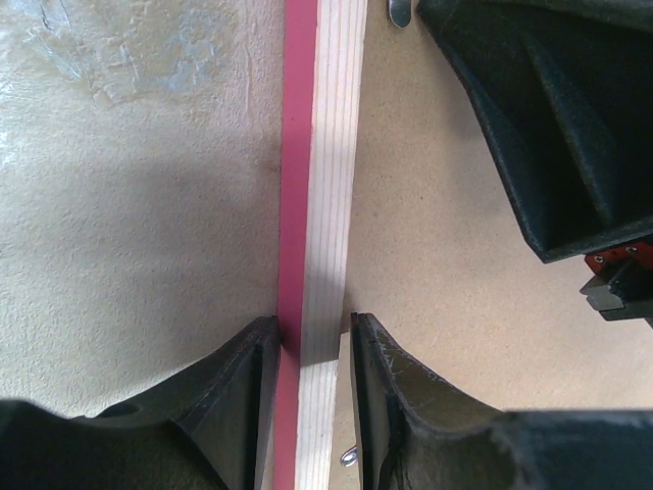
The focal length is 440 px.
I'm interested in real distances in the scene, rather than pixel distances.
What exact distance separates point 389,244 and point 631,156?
8.3 cm

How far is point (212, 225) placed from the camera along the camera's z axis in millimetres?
131

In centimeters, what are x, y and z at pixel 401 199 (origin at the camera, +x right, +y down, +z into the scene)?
(2.7, -1.6, 15.8)

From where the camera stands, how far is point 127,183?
116 mm

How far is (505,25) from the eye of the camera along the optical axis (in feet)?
0.34

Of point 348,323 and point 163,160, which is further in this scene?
point 348,323

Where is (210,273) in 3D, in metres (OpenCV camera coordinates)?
(-0.035, 0.009, 0.135)

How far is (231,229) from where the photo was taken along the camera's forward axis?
134mm

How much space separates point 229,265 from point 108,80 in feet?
0.20

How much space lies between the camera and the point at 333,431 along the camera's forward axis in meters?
0.18

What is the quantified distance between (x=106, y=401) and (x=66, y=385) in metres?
0.01

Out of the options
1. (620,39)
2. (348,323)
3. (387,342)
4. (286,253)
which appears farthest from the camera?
(348,323)

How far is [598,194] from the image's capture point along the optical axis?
0.09m

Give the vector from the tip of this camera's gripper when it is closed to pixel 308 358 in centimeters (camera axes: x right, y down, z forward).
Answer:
(-0.2, 1.3, 0.4)

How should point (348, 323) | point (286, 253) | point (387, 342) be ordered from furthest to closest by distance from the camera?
point (348, 323)
point (286, 253)
point (387, 342)

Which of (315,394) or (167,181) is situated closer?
(167,181)

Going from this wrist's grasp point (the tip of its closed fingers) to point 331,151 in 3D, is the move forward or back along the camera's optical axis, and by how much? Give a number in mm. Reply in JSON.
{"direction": "back", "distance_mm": 19}

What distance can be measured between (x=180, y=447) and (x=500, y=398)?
210mm

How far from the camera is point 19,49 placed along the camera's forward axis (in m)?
0.10

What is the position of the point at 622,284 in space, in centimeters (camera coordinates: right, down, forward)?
(7.0, 0.9, 10.1)

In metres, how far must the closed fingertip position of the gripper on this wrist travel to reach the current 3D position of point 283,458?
0.06

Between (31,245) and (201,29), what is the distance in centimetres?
7.0

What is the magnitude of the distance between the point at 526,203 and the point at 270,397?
0.09 metres

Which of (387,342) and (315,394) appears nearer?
(387,342)

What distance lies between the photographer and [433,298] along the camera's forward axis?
7.20 inches

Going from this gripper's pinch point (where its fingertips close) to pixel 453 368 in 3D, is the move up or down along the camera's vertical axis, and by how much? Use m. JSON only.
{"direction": "down", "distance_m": 0.031}

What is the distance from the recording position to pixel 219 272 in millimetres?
137
